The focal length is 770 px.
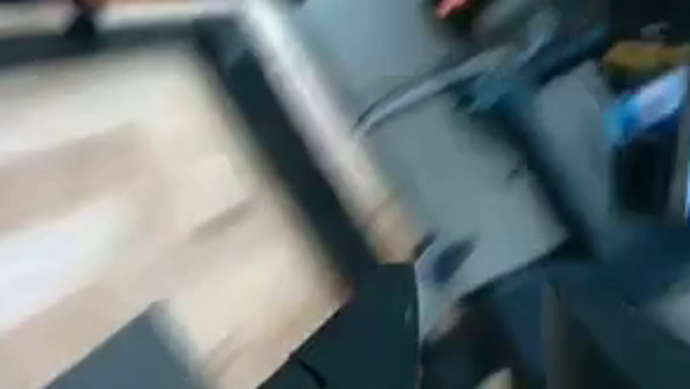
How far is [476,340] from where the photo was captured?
2.196ft

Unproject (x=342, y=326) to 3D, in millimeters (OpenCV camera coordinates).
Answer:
(0, 15, 85)

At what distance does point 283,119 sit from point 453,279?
0.251m

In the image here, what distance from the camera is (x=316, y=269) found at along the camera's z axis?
0.660m

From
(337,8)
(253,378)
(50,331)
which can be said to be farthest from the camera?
(337,8)

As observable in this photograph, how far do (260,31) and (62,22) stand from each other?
0.258 meters

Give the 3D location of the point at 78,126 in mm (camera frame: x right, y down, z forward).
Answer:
(-173, -45, 519)

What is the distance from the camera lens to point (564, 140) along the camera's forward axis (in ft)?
3.252

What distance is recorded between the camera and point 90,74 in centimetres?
55.1

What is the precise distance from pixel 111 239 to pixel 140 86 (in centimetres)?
14.6

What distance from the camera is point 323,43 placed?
9.916ft

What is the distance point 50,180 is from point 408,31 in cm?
360.8

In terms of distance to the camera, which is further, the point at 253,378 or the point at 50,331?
the point at 253,378

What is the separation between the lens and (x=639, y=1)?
216 millimetres

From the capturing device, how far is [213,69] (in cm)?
67.7

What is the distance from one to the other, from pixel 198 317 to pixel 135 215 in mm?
79

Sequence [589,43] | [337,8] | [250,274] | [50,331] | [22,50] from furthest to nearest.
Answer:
1. [337,8]
2. [589,43]
3. [250,274]
4. [22,50]
5. [50,331]

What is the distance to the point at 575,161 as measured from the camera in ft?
3.210

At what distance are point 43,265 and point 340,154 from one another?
387mm

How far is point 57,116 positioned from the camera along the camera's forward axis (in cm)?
50.7

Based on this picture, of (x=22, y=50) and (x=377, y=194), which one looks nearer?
(x=22, y=50)

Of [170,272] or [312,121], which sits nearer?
[170,272]

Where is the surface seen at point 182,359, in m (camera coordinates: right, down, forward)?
(-0.100, 0.103, 0.492)
